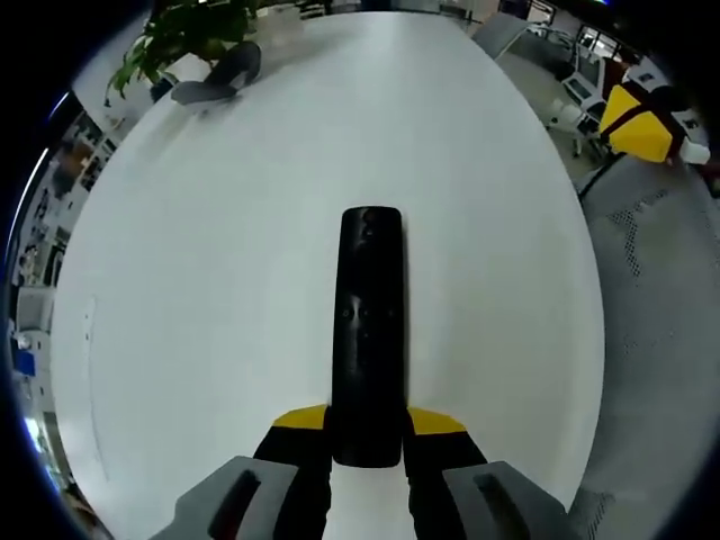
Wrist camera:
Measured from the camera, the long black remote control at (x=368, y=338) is eleven centimetres away.
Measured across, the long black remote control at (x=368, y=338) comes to three centimetres.
